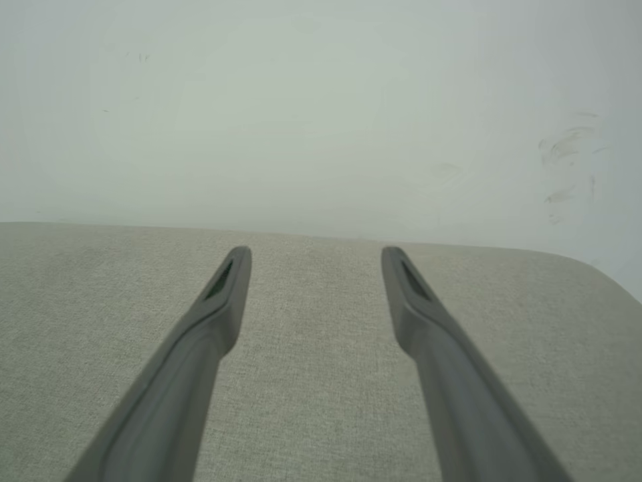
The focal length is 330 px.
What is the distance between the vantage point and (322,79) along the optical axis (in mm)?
546

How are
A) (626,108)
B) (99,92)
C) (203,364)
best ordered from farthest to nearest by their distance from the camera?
1. (99,92)
2. (626,108)
3. (203,364)

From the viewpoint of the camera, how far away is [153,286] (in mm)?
367

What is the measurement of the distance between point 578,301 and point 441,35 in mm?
423

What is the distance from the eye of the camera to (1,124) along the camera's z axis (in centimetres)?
63.9

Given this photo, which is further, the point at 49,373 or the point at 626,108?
the point at 626,108

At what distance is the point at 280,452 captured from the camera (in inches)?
8.67

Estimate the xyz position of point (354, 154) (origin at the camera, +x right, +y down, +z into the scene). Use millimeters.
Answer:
(62, -159, 601)

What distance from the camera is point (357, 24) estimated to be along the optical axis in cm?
50.3

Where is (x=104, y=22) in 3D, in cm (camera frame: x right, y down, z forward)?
(-37.5, -37.9, 53.2)

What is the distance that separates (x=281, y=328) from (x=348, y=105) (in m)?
0.413

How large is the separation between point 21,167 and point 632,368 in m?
1.070

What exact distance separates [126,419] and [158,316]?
29.8 centimetres

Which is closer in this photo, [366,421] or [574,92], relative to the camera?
[366,421]

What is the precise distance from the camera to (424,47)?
0.510 meters

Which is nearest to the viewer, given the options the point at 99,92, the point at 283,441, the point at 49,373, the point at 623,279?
the point at 283,441

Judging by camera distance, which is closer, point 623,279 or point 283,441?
point 283,441

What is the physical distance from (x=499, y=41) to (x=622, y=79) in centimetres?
20.9

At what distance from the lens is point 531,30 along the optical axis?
48.3 cm

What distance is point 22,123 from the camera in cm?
63.4

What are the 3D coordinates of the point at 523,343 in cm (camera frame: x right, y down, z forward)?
(19.2, 9.7, 31.1)

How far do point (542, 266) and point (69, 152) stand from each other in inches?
34.72

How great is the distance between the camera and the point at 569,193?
0.596m
